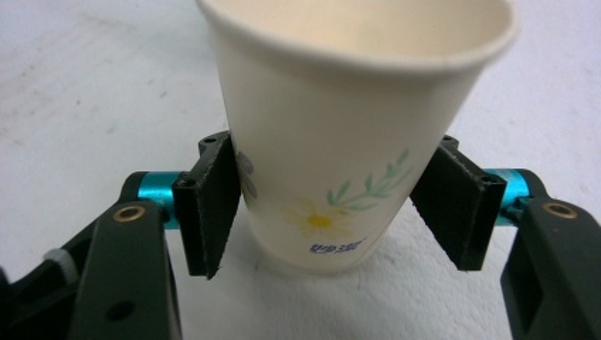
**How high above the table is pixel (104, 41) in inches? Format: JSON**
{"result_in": 0}

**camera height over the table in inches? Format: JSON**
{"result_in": 5}

